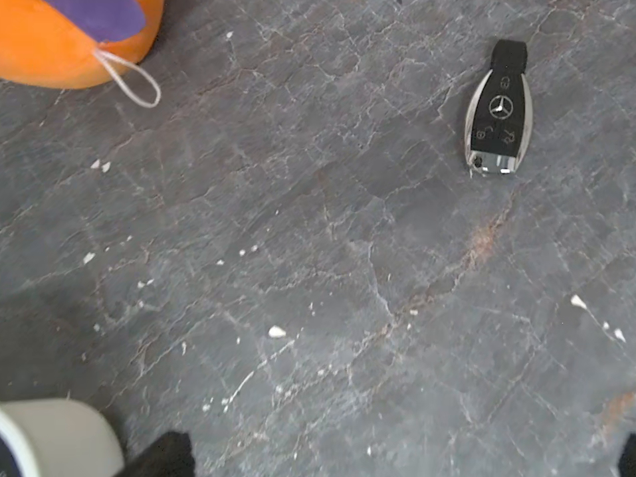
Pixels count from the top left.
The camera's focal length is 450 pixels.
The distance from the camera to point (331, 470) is 23.7 cm.
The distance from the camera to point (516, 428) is 21.3 cm.
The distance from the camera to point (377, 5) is 26.9 cm.
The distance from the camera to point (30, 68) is 25.3 cm.
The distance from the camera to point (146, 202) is 29.1 cm.
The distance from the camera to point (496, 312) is 22.3 cm.
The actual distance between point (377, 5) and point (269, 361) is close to 20.5 cm.
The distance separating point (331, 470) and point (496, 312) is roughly 11.0 cm.
